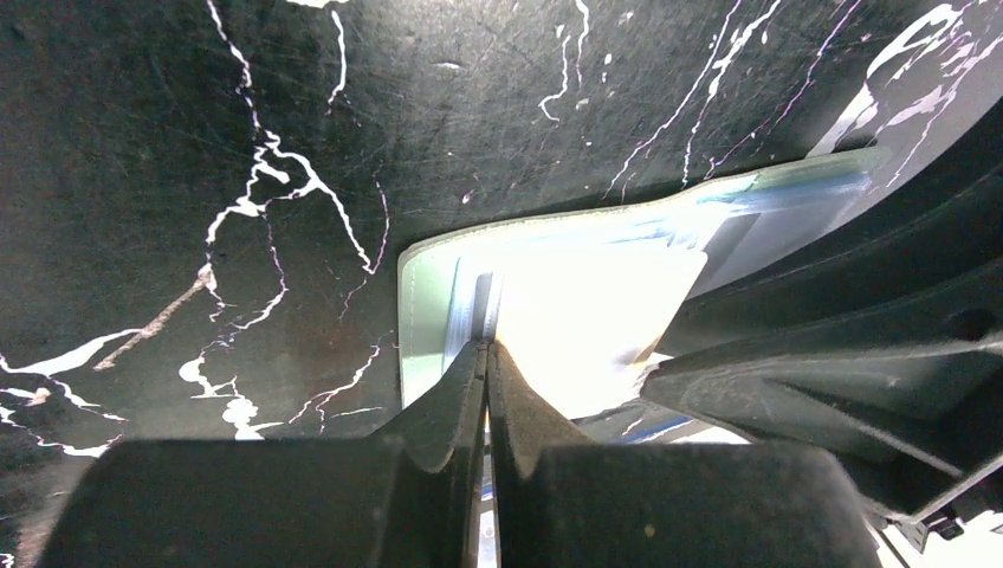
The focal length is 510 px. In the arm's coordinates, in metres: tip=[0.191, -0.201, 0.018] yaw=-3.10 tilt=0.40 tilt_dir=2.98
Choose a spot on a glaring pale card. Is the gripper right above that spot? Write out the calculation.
Glaring pale card: pixel (591, 320)
Where the gripper would land: (475, 331)
Offset right in the image ≈ 0.035 m
Offset up in the image ≈ -0.001 m
Image right, in the arm's axes = (cos(yaw), sin(yaw)) = (cos(-3.10), sin(-3.10)) = (-0.999, -0.042)
Image up, in the arm's axes = (-sin(yaw), cos(yaw)) = (0.042, -0.999)
Move = offset right × image right + offset up × image up = 0.035 × (-0.999, -0.042) + (-0.001) × (0.042, -0.999) = (-0.035, 0.000) m
New position = tip + move = (0.191, -0.201) + (-0.035, 0.000) = (0.156, -0.201) m
Distance to move = √((-0.035)² + 0.000²) = 0.035 m
Lined up (within 0.02 m)? 0.035 ≥ 0.02, so no
